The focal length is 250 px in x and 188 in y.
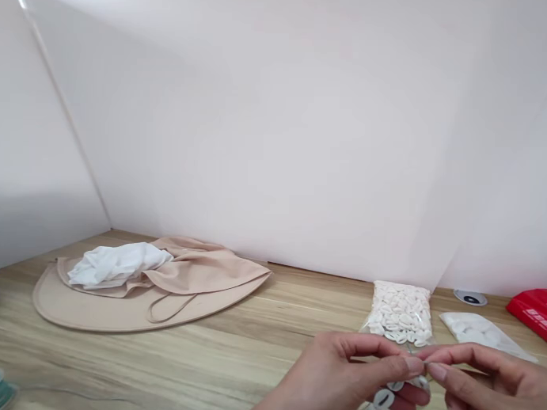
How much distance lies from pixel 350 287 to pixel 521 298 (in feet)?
0.991

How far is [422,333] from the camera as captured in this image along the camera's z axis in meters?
0.322

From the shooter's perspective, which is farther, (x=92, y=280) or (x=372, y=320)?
(x=92, y=280)

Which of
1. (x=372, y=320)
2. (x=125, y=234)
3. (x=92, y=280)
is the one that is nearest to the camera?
(x=372, y=320)

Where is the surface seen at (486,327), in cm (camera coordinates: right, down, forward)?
(33.2, 25.5, 31.7)

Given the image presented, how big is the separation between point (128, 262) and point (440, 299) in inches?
22.96

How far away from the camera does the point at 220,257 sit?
1.693ft

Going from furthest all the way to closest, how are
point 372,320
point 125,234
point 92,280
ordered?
1. point 125,234
2. point 92,280
3. point 372,320

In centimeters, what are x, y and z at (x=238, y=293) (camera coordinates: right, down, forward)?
(-5.7, 20.6, 43.7)

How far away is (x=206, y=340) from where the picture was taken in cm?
35.8

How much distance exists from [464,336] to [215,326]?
0.382 meters

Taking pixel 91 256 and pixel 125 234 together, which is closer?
pixel 91 256

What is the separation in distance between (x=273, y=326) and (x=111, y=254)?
32.6 centimetres

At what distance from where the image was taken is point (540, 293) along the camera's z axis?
0.340m

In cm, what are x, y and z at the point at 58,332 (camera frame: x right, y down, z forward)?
(-29.1, 23.8, 39.0)

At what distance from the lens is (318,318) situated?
38.0cm

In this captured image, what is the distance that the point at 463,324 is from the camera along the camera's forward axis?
32.7 cm

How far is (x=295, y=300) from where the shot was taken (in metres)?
0.429

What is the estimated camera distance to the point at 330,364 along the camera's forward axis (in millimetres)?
162

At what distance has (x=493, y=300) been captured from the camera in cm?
39.8

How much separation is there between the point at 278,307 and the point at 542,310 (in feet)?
1.451

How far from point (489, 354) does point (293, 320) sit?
0.278 meters
